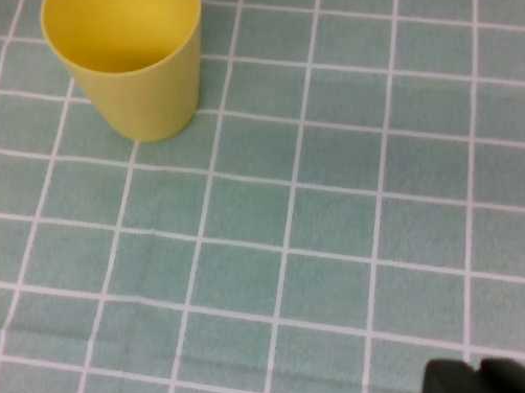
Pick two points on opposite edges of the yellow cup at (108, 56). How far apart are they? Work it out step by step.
True span ≈ 7.1 cm
Edges: (59, 56), (200, 56)
Span in the image = 200 - 59 = 141 px
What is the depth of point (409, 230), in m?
0.355
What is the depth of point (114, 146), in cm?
38.0
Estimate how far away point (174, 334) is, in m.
0.342
